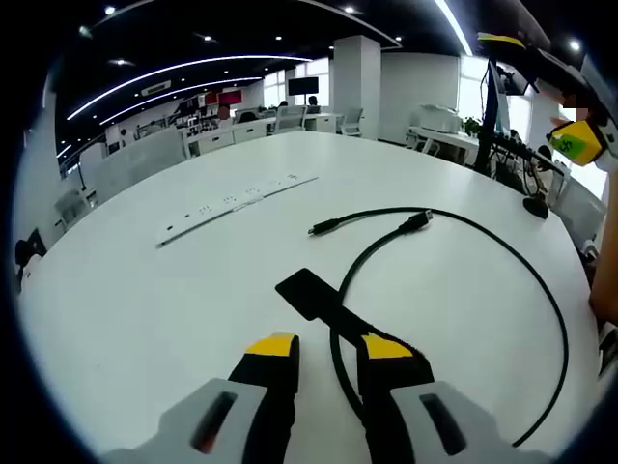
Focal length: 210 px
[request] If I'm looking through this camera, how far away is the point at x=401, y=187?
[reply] 13.1in
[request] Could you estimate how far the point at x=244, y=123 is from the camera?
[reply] 89.0in
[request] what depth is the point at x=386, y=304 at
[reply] 5.8in
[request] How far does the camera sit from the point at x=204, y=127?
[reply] 137.6in
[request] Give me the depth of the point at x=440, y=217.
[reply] 9.9in
